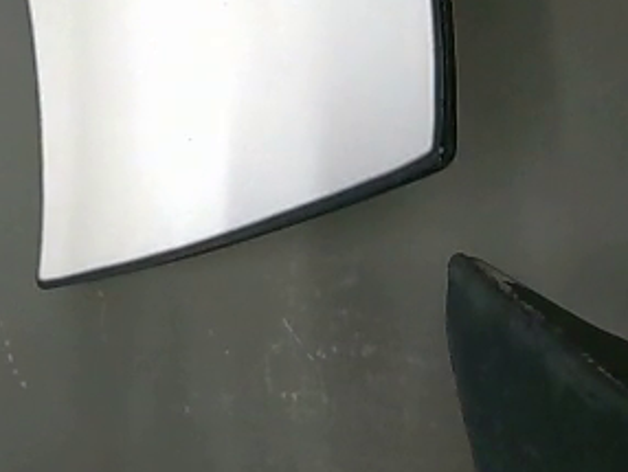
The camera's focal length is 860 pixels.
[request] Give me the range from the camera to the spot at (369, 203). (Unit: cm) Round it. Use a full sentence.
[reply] The range from the camera to the spot at (369, 203) is 28 cm.
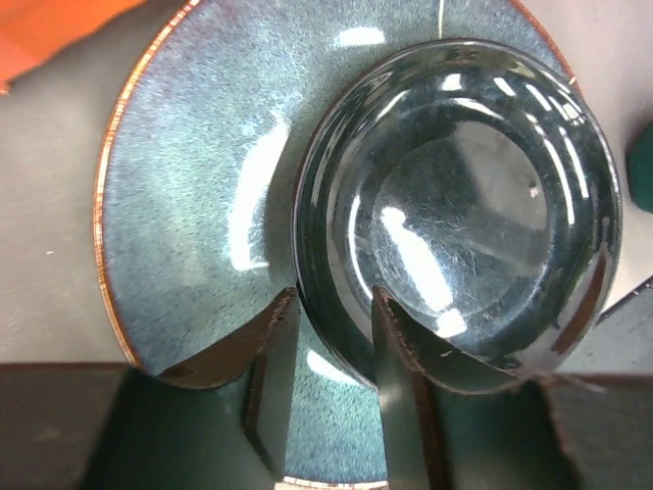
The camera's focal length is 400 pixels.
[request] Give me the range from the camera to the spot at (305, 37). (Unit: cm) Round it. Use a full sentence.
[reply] The range from the camera to the spot at (305, 37) is 15 cm.
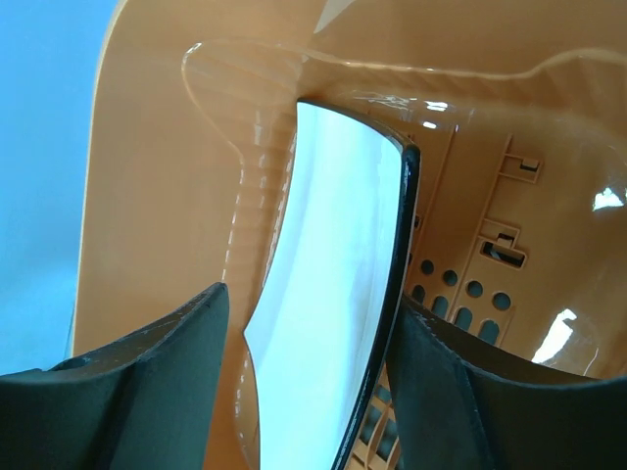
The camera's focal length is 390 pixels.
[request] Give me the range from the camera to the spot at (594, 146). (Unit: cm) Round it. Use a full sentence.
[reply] The range from the camera to the spot at (594, 146) is 18 cm.
